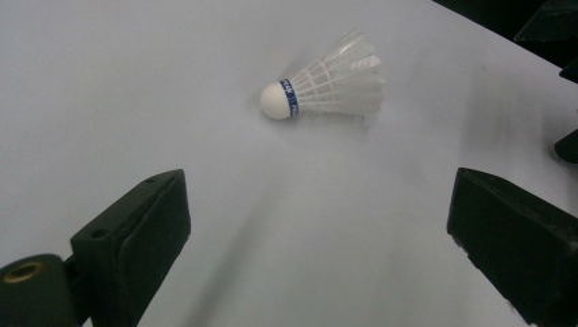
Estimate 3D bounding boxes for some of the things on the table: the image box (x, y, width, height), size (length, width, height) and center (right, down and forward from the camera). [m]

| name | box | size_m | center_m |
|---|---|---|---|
| white shuttlecock | [260, 30, 124, 90] | [0.070, 0.047, 0.053] | [0.022, -0.046, 0.202] |

